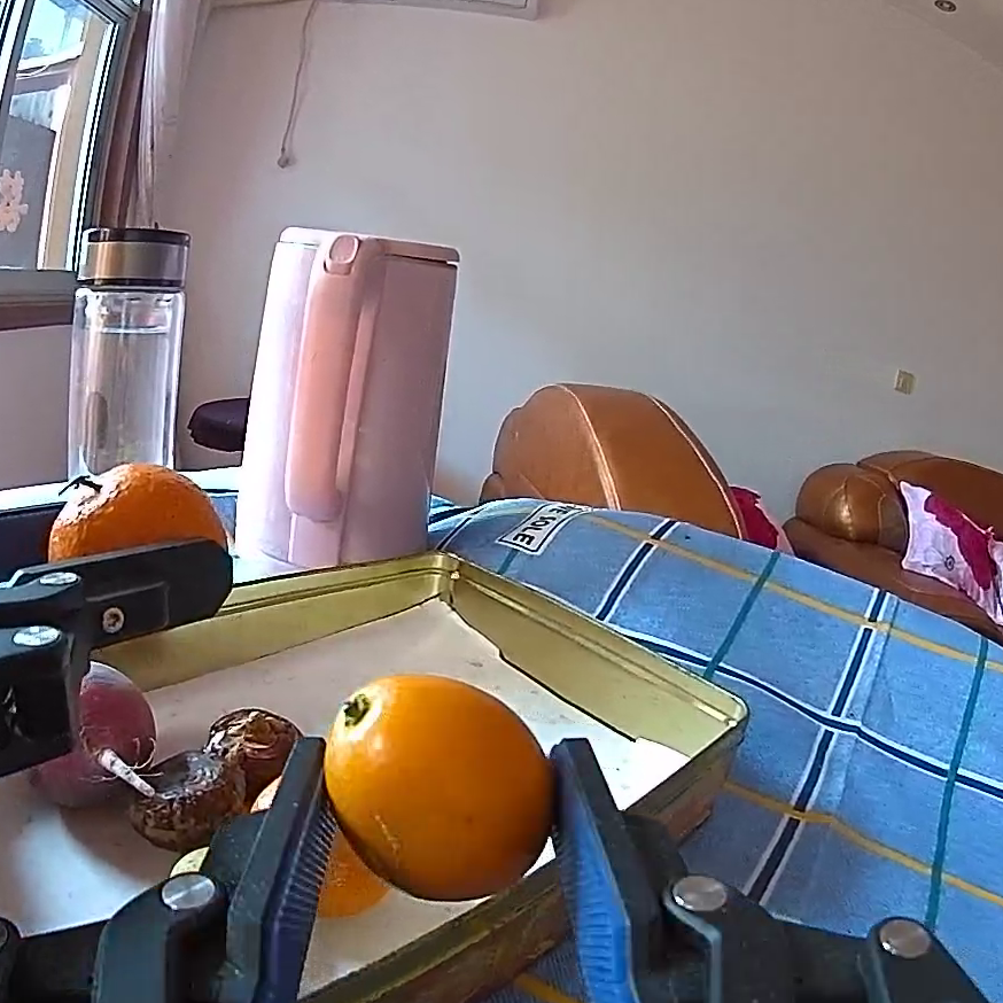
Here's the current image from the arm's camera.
Which way, left or right in the camera view, would the small orange at 131,503 need to slide to close the horizontal gap with the smooth yellow-orange oval fruit at 437,777?
Answer:
right
Trimming the picture from its left side, which would disappear sooner: the smooth yellow-orange oval fruit at 437,777 or the small orange at 131,503?
Answer:
the small orange
Should the photographer's focus distance for the small orange at 131,503 be set farther or nearer compared with that for the smooth yellow-orange oval fruit at 437,777?
Answer:
farther
Ranked by vertical place in the image, with rank 1 nearest the top edge, which of the smooth yellow-orange oval fruit at 437,777 or the small orange at 131,503 has the higher-numbered rank?
Answer:
the smooth yellow-orange oval fruit
